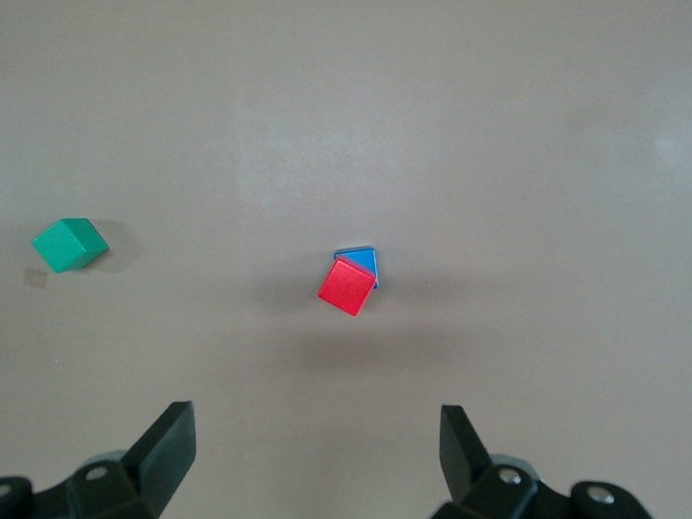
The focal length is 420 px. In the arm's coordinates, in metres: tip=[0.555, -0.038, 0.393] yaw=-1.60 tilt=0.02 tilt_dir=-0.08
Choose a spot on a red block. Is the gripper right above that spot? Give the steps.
Red block: at (349, 283)
Spot straight below the gripper: (336, 289)
Offset right in the image ≈ 0.015 m
Offset up in the image ≈ 0.006 m
Image right, in the arm's axes = (cos(yaw), sin(yaw)) = (cos(-1.60), sin(-1.60)) = (-0.029, -1.000)
Image up, in the arm's axes = (-sin(yaw), cos(yaw)) = (1.000, -0.029)
Move = offset right * image right + offset up * image up = 0.015 * (-0.029, -1.000) + 0.006 * (1.000, -0.029) = (0.006, -0.015) m
New position = tip + move = (0.555, -0.038) + (0.006, -0.015) = (0.561, -0.053) m
Length of the move = sqrt(0.006^2 + (-0.015)^2) = 0.016 m
Lined up (within 0.02 m)? 0.016 < 0.02, so yes
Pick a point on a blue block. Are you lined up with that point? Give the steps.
Blue block: at (363, 256)
Spot straight below the gripper: (336, 289)
Offset right in the image ≈ 0.032 m
Offset up in the image ≈ 0.032 m
Image right, in the arm's axes = (cos(yaw), sin(yaw)) = (cos(-1.60), sin(-1.60)) = (-0.029, -1.000)
Image up, in the arm's axes = (-sin(yaw), cos(yaw)) = (1.000, -0.029)
Move = offset right * image right + offset up * image up = 0.032 * (-0.029, -1.000) + 0.032 * (1.000, -0.029) = (0.031, -0.033) m
New position = tip + move = (0.555, -0.038) + (0.031, -0.033) = (0.586, -0.071) m
Length of the move = sqrt(0.031^2 + (-0.033)^2) = 0.045 m
Lined up (within 0.02 m)? 0.045 >= 0.02, so no
